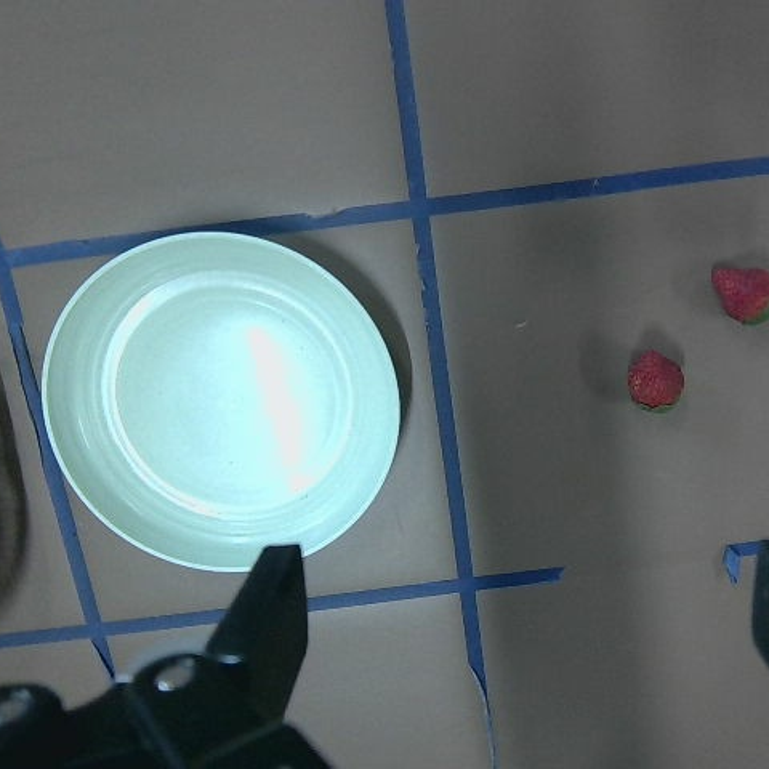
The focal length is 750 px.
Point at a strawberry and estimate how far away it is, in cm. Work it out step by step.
Pixel: (747, 292)
Endpoints: (746, 269), (746, 322)
Apparent size = 322 - 269 = 53 px
Actual size ~ 2.9 cm
Distance = focal length * actual size / apparent size = 750 * 2.9 / 53 = 41.0 cm
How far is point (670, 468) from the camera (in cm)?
46.6
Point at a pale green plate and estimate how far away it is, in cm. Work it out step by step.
Pixel: (221, 399)
Endpoints: (52, 443), (387, 357)
Apparent size = sqrt((387 - 52)**2 + (443 - 357)**2) = 346 px
Actual size ~ 19.6 cm
Distance = focal length * actual size / apparent size = 750 * 19.6 / 346 = 42.5 cm
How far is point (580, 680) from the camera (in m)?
0.50
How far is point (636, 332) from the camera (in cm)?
44.4
